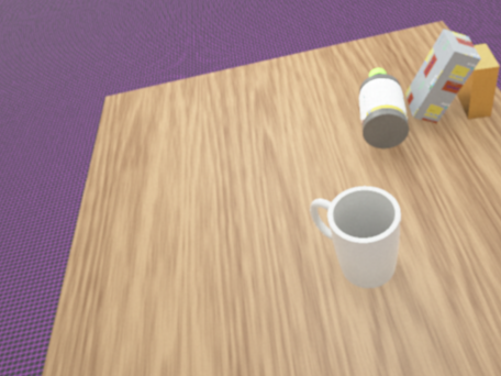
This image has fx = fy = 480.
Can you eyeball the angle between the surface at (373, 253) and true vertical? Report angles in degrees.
1 degree
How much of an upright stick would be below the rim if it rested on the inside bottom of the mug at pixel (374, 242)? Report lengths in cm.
10 cm
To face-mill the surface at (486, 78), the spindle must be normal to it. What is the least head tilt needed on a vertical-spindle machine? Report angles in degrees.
90 degrees
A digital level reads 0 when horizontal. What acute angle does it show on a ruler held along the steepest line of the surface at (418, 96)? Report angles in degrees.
63 degrees
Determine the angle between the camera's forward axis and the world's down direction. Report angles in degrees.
45 degrees
